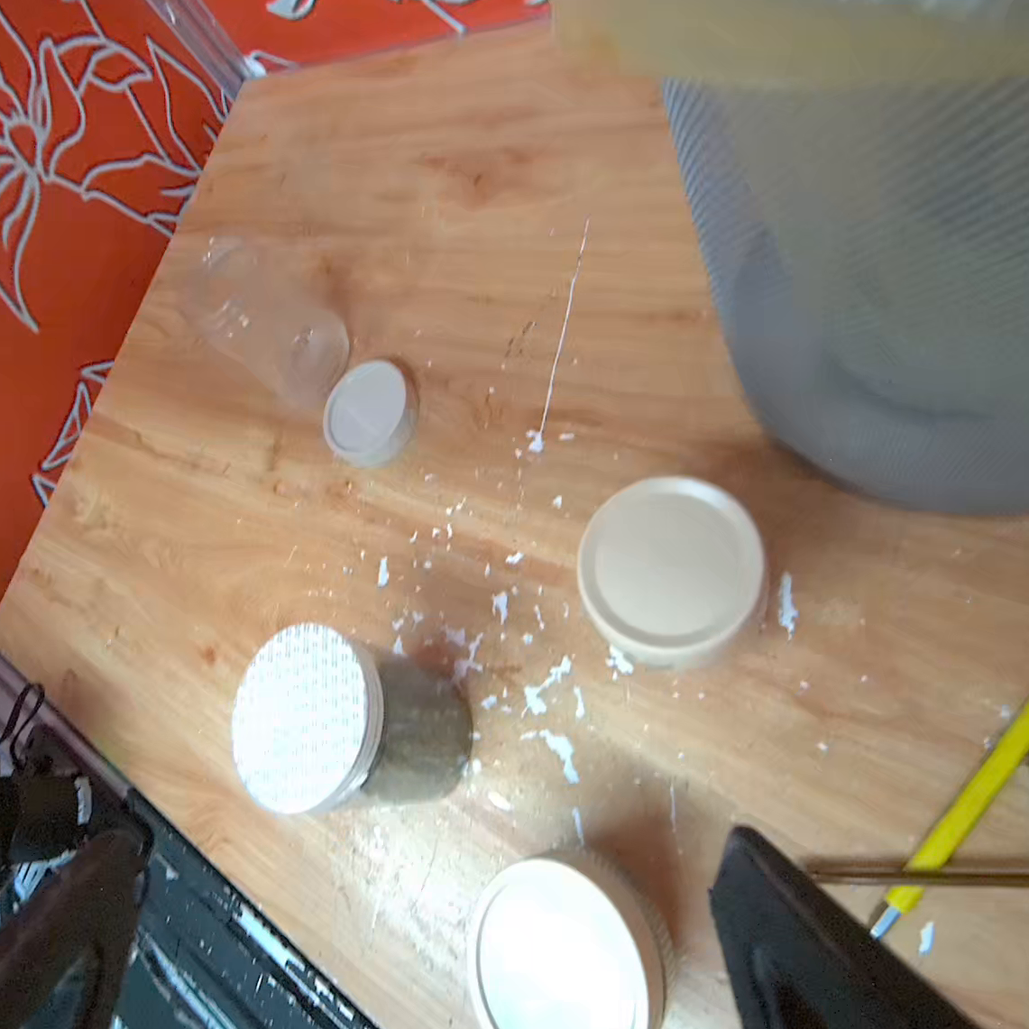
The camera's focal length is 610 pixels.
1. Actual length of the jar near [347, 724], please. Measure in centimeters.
approx. 13.9 cm
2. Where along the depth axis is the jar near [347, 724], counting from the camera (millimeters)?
approx. 285 mm
